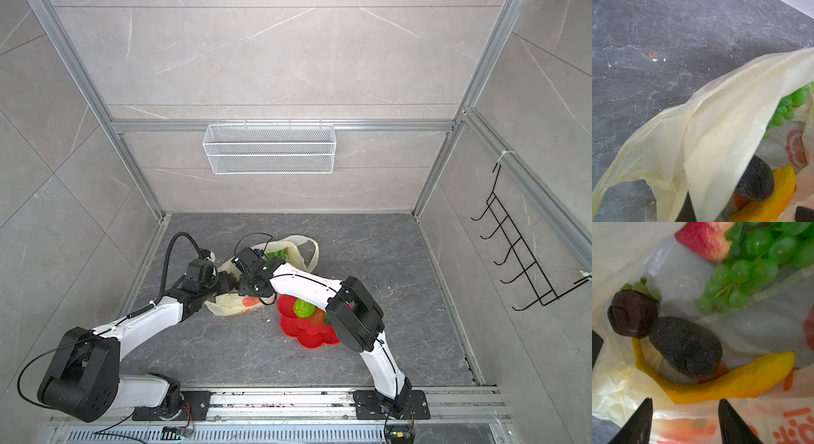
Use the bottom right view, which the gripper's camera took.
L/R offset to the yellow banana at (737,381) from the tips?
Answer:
right by 5.2 cm
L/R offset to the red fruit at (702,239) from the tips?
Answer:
right by 1.6 cm
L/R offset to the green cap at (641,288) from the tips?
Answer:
left by 5.2 cm
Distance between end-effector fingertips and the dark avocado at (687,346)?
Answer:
4.3 cm
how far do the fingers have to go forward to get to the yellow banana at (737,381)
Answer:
2.8 cm
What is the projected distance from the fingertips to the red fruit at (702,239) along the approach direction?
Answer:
7.2 cm
